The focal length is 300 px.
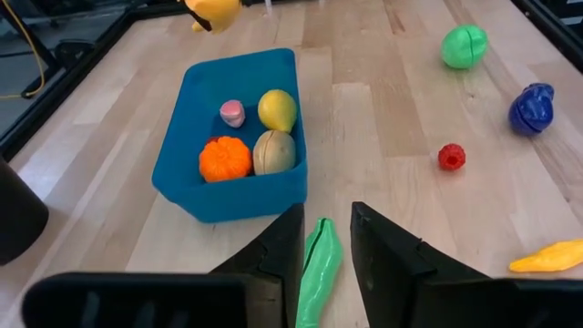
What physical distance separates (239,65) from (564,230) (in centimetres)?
34.4

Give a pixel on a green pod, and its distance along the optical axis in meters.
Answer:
[320,264], 0.207 meters

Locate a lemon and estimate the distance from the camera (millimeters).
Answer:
[277,108], 313 millimeters

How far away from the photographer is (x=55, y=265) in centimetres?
27.3

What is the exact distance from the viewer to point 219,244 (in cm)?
26.3

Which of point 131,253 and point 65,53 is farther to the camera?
point 65,53

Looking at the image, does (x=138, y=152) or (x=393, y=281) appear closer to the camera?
(x=393, y=281)

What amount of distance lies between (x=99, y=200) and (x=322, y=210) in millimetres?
242

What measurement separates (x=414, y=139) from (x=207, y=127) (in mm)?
236

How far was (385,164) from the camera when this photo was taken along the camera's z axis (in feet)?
0.95

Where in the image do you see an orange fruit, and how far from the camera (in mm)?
(226, 157), 277 mm

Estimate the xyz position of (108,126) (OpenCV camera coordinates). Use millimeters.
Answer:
(-258, -58, 408)

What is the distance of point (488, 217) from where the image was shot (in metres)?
0.24

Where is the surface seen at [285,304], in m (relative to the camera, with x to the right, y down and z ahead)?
(-0.002, 0.031, 0.066)

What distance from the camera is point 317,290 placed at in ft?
0.66

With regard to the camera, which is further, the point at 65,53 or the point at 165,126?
the point at 65,53

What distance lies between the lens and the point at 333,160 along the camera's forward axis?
0.30 metres

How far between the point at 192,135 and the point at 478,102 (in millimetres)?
318

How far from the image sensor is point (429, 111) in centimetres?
33.0

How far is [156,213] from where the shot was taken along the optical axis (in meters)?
0.29
